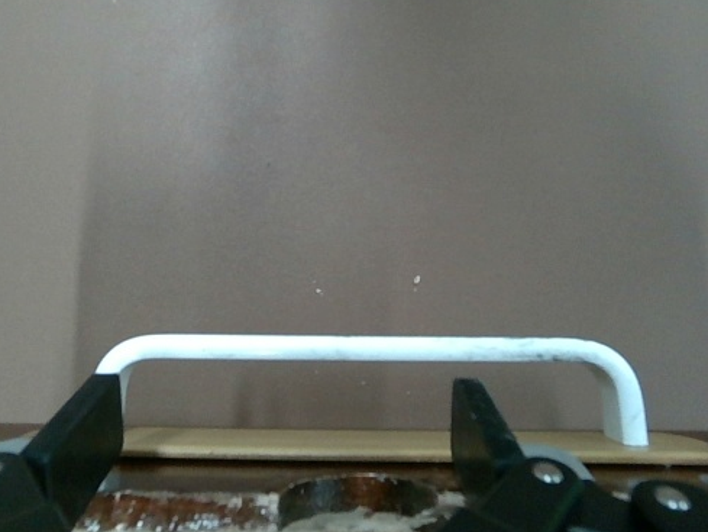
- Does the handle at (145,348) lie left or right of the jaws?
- Left.
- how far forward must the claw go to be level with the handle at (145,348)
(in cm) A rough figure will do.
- About 4 cm.
